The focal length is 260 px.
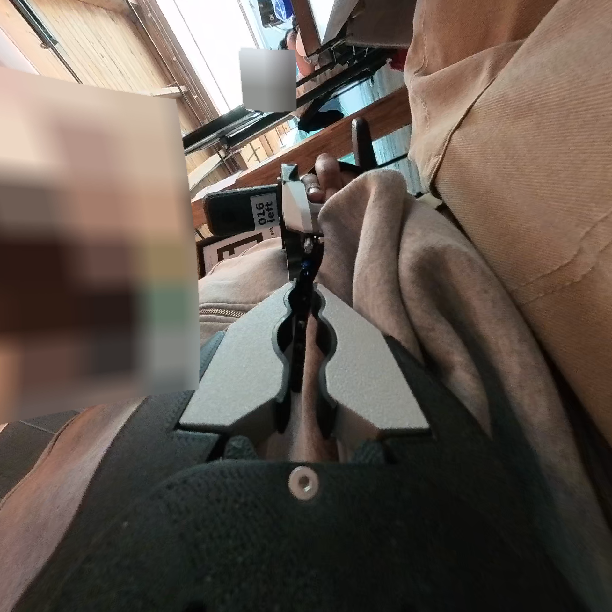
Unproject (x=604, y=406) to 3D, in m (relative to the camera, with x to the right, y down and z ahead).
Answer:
(0.080, 0.027, 0.068)

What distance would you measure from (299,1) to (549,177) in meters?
0.742

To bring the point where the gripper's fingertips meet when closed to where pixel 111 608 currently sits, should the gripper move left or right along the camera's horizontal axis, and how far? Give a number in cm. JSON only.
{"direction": "left", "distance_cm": 2.8}

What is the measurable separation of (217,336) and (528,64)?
0.468ft

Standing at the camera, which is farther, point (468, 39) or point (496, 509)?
point (468, 39)

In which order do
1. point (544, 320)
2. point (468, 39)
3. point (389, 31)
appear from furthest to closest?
point (389, 31) → point (468, 39) → point (544, 320)

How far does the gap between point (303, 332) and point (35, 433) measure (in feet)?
7.072

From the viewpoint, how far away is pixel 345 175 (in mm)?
232

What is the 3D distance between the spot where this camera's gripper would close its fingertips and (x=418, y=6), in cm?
21.6

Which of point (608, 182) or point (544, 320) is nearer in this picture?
point (608, 182)

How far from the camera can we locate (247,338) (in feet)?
0.301

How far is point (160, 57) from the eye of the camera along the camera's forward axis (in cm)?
470.1

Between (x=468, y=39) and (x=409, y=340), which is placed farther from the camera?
(x=468, y=39)

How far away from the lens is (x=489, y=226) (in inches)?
4.07

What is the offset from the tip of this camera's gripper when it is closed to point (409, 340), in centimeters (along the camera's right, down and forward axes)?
(3.8, 2.7, -5.8)

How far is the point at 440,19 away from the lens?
6.17 inches

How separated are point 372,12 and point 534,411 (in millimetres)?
728

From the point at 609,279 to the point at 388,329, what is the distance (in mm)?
58

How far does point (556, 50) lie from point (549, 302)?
0.249ft

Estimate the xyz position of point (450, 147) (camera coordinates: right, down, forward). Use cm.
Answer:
(7.1, -7.8, 12.6)

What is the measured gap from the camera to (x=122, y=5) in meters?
4.130

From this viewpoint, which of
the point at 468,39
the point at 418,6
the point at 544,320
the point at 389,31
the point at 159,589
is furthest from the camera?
the point at 389,31

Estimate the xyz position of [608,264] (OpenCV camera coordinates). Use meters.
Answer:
(0.076, -0.011, 0.065)

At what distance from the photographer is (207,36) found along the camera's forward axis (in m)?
4.503

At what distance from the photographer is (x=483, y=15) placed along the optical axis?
13.4 centimetres

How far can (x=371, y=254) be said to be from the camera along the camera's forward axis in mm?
113

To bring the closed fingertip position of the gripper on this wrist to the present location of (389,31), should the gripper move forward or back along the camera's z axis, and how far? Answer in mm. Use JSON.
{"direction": "forward", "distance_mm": 370}
